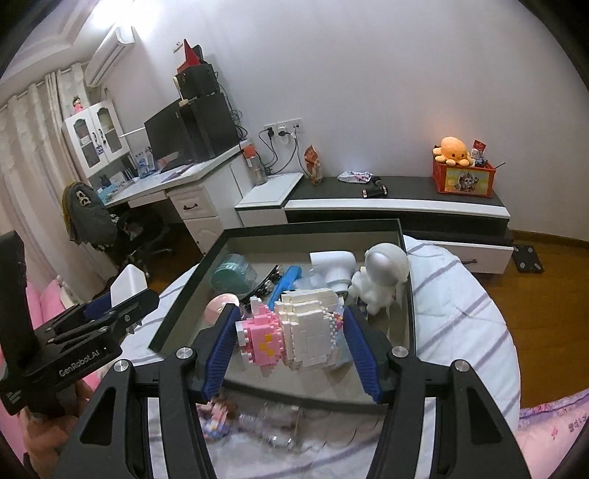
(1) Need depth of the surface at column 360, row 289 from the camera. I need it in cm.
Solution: Roughly 22.2 centimetres from the viewpoint.
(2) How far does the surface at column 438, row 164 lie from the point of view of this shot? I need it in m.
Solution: Approximately 0.865 metres.
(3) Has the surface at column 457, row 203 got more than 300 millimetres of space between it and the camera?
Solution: yes
